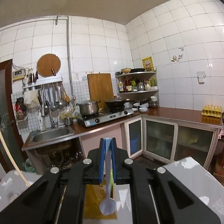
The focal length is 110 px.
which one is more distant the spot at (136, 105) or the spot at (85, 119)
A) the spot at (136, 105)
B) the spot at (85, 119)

A

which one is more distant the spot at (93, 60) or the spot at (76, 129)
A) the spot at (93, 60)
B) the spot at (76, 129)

A

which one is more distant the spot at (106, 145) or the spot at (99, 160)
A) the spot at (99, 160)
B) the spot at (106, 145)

B

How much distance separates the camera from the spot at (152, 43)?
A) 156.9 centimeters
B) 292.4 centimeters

A

